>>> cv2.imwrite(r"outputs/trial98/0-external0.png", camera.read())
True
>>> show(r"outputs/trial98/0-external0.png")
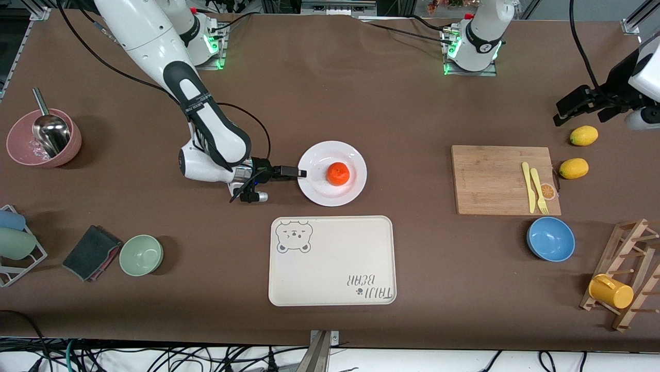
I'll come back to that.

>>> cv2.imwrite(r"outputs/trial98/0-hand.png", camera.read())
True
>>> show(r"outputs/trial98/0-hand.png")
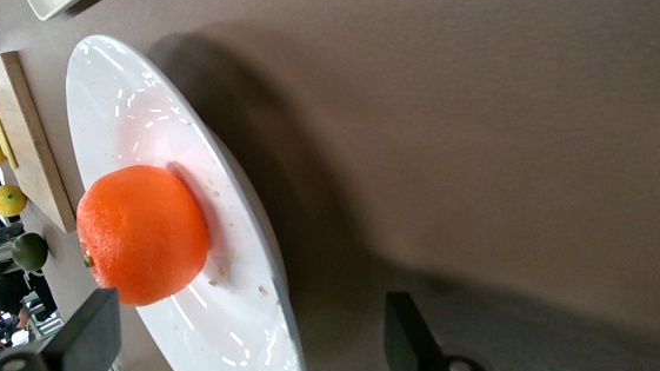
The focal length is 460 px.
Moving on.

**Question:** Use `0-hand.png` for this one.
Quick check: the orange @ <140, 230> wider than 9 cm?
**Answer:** No.

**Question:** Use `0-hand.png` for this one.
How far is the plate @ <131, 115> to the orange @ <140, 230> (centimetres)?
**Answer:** Close to 6.3 cm.

